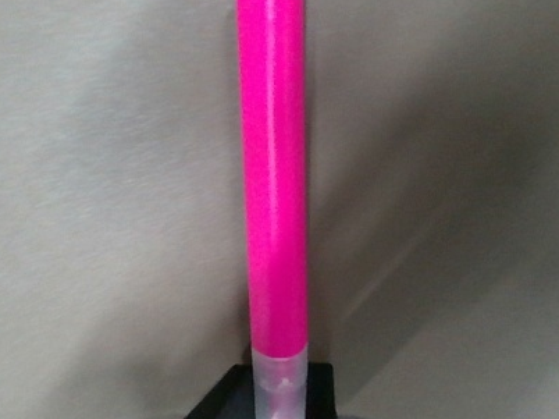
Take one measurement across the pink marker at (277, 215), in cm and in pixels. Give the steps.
Real size ≈ 1.4 cm
Edges: (246, 216), (306, 215)
Apparent size = sqrt((306 - 246)^2 + (216 - 215)^2) = 60 px
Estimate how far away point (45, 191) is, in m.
0.142
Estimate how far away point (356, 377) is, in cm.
16.2
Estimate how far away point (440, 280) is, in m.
0.158
